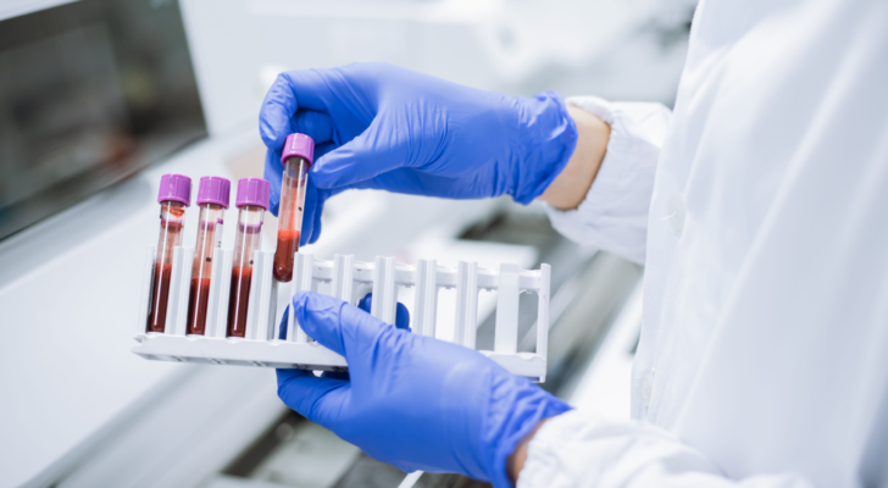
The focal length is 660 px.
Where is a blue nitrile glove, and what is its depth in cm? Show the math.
Position in the image: (412, 136)
Edges: (259, 123), (573, 145)
Apparent size = √((573 − 259)² + (145 − 123)²) = 315 px
Physical size ≈ 18.7 cm
Depth = focal length × physical size / apparent size = 660 × 18.7 / 315 = 39.2 cm
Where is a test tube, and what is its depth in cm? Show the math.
Position in the image: (167, 243)
Edges: (154, 331), (177, 175)
Apparent size = √((177 − 154)² + (331 − 175)²) = 158 px
Physical size ≈ 7.6 cm
Depth = focal length × physical size / apparent size = 660 × 7.6 / 158 = 31.7 cm
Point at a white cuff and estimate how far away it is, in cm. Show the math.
Position in the image: (619, 179)
Edges: (601, 248), (637, 103)
Apparent size = √((637 − 601)² + (248 − 103)²) = 149 px
Physical size ≈ 9.5 cm
Depth = focal length × physical size / apparent size = 660 × 9.5 / 149 = 42.1 cm
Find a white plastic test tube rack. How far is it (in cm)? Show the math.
Position in the image: (345, 290)
Edges: (140, 316), (547, 305)
Apparent size = √((547 − 140)² + (316 − 305)²) = 407 px
Physical size ≈ 19.4 cm
Depth = focal length × physical size / apparent size = 660 × 19.4 / 407 = 31.5 cm
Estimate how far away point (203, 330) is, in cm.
31.6
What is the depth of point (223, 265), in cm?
31.5
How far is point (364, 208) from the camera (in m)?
0.580
